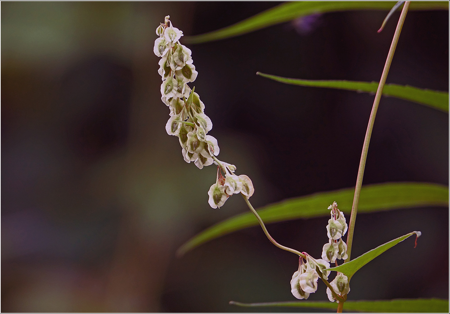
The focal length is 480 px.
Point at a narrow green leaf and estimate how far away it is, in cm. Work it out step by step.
Position in the image: (369, 256)
Edges: (327, 270), (419, 231)
Span in pixels = √((419 − 327)² + (270 − 231)²) = 100 px
Physical span ≈ 3.8 cm
Distance = focal length × physical span ÷ span in pixels = 480 × 3.8 ÷ 100 = 18.2 cm
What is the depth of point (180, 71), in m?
0.185
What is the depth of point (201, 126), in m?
0.183
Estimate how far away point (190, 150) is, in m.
0.184
